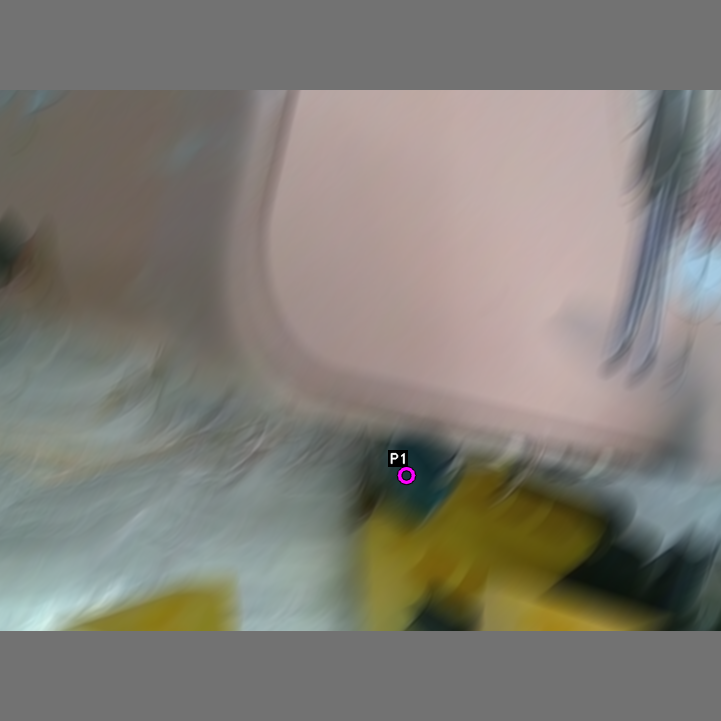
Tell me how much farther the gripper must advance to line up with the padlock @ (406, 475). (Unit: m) ~0.095 m
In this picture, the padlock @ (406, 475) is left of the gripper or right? right
